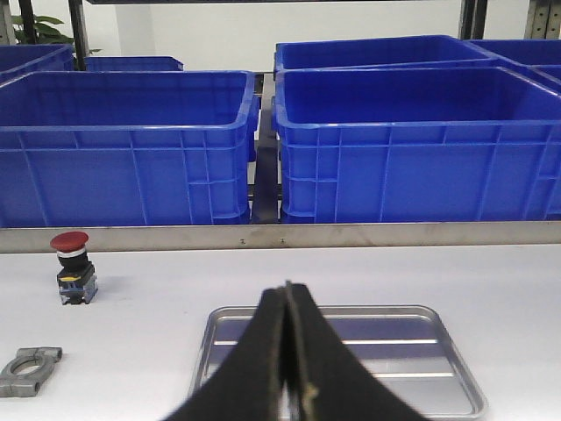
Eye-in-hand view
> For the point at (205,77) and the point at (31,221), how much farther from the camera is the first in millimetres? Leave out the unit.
209
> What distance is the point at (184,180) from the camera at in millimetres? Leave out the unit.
584
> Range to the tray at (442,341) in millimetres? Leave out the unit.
422
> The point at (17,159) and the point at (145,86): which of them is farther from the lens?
point at (145,86)
